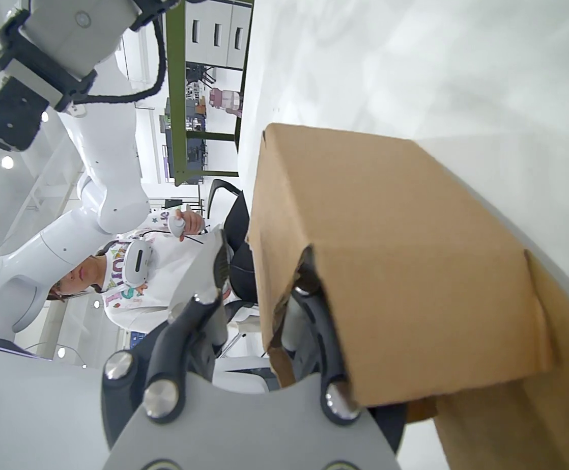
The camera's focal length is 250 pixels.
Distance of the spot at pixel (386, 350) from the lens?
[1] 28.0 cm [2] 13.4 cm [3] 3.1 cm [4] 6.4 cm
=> 4
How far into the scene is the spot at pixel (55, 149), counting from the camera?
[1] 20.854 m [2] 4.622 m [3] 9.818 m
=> 2
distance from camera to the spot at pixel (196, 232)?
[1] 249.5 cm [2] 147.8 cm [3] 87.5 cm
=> 3
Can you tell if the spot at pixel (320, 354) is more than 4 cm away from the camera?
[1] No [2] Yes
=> 2
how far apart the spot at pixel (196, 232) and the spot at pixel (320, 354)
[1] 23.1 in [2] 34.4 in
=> 2
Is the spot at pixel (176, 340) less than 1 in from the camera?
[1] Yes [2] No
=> 2
